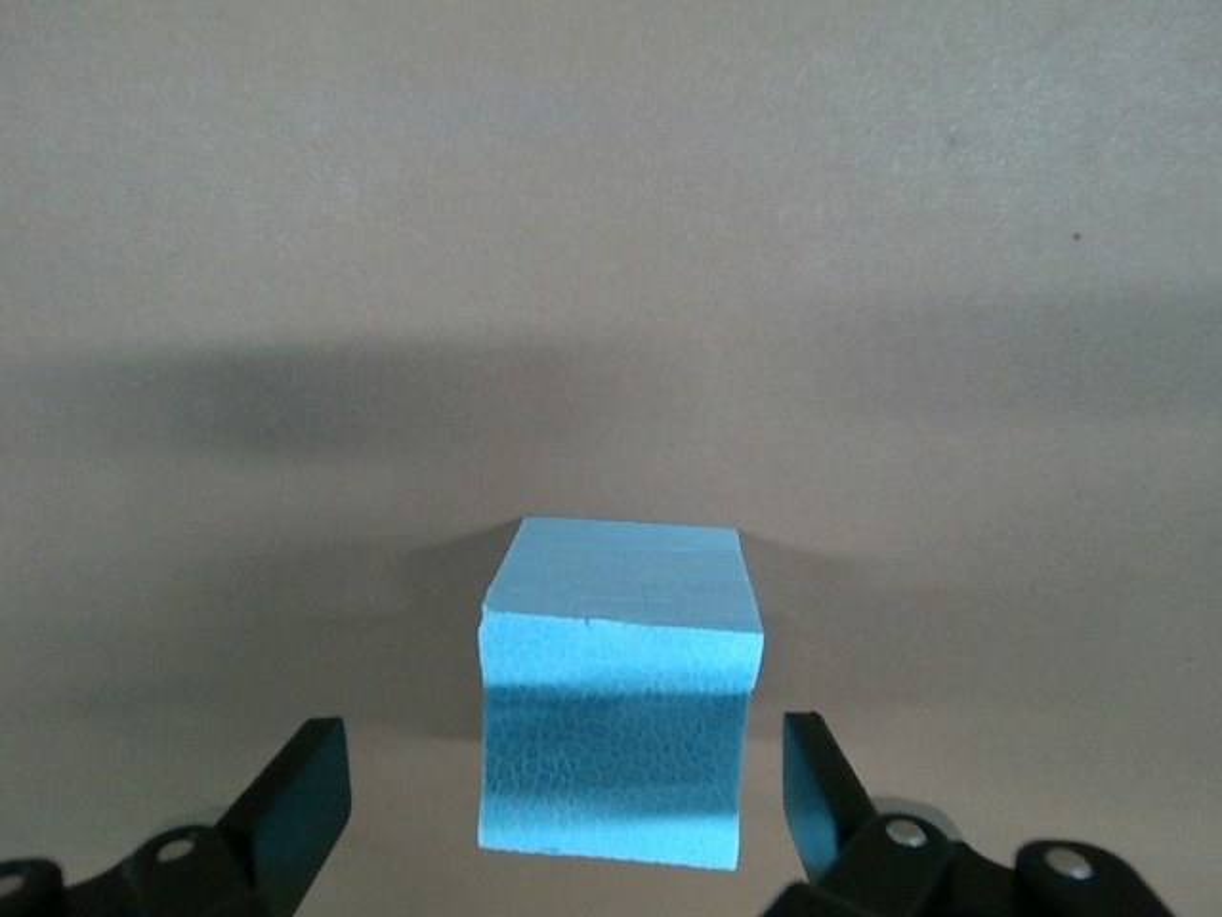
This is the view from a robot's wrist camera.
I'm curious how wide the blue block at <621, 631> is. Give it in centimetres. 5.3 cm.
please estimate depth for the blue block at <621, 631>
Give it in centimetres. 14.3 cm.
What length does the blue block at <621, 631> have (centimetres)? 7.9 cm.
